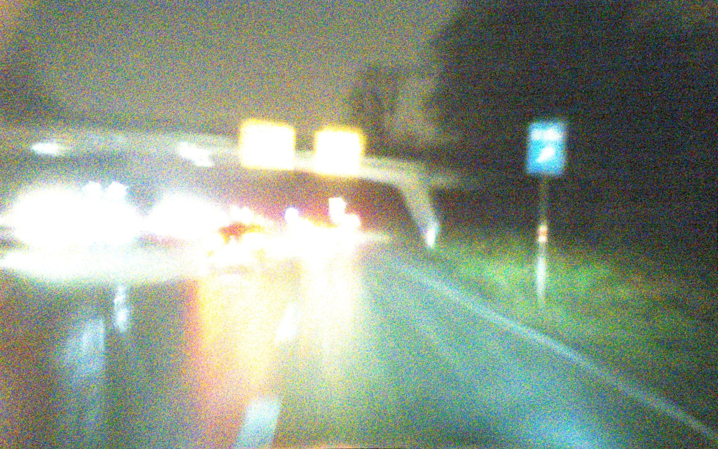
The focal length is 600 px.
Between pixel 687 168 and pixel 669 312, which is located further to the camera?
pixel 687 168

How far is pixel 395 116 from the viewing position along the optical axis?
46378 mm

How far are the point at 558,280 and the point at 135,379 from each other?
1193 centimetres

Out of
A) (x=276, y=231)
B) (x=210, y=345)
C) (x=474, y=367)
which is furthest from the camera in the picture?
(x=276, y=231)

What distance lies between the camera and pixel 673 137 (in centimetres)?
1301

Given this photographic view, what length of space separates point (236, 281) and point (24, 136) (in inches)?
1182

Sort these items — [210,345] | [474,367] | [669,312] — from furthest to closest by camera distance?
[669,312] > [210,345] > [474,367]

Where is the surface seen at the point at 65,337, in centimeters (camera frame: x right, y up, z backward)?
(-391, -146, -789)

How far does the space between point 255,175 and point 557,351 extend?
38.3 meters

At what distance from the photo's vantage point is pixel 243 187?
43586mm

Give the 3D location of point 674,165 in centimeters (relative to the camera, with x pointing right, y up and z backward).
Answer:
(654, 111, -1276)

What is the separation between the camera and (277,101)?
43.8 metres

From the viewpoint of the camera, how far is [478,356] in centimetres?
689

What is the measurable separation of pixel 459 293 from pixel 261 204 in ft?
106

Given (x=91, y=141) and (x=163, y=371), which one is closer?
(x=163, y=371)

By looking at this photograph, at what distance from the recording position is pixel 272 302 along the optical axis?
4453 cm

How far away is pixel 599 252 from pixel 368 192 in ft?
102

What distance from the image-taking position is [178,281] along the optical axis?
15.6m

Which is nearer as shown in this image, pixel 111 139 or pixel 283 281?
pixel 111 139

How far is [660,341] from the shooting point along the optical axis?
8120 mm

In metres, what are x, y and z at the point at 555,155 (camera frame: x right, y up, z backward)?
(3.58, 1.16, -11.35)

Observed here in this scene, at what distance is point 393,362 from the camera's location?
6617mm

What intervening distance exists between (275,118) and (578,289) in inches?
1331
